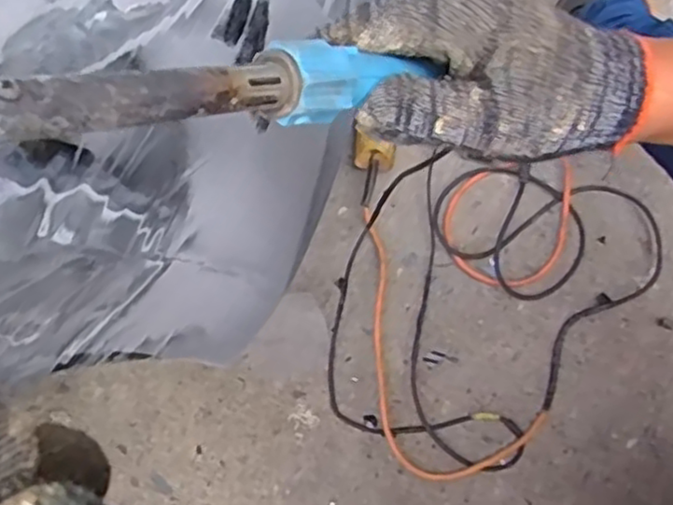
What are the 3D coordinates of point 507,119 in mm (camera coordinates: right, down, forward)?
(67, -53, 263)

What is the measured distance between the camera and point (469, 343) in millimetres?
840

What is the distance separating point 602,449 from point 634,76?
0.617 meters

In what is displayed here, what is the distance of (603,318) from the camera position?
0.832 metres

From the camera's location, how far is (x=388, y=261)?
872mm

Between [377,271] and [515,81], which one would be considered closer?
[515,81]

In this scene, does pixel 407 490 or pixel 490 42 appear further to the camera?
pixel 407 490

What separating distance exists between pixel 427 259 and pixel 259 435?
300mm

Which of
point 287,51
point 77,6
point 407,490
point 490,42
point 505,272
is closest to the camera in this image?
point 77,6

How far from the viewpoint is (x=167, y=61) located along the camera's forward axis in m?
0.230

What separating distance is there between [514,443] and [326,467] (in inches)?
8.71

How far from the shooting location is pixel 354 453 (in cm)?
79.7

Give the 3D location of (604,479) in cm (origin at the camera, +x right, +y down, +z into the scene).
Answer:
(30.5, 25.8, 76.6)

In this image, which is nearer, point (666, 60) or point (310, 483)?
point (666, 60)

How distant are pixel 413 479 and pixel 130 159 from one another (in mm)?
642

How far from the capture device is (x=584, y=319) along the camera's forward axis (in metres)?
0.834

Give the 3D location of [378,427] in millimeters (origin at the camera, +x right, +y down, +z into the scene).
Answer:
(50, 205, 801)

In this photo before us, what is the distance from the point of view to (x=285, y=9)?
0.302m

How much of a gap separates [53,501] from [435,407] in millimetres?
748

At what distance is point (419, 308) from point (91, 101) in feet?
2.332

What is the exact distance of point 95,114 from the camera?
17.4 centimetres

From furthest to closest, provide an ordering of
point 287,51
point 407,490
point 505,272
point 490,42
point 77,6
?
point 505,272 → point 407,490 → point 490,42 → point 287,51 → point 77,6

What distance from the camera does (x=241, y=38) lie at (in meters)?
0.272
